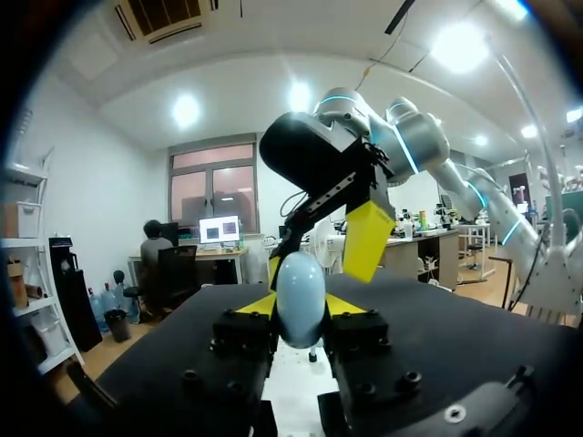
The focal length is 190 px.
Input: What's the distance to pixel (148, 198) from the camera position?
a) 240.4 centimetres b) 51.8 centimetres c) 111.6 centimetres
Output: a) 240.4 centimetres
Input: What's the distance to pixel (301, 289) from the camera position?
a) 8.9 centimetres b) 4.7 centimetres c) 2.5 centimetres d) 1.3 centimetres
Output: a) 8.9 centimetres
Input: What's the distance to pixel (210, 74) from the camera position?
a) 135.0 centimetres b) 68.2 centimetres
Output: a) 135.0 centimetres
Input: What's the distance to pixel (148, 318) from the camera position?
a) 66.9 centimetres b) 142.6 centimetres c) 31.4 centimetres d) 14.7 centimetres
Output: b) 142.6 centimetres
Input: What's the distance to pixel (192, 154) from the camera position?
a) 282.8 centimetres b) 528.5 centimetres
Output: a) 282.8 centimetres
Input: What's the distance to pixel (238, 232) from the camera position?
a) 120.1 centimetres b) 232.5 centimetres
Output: b) 232.5 centimetres
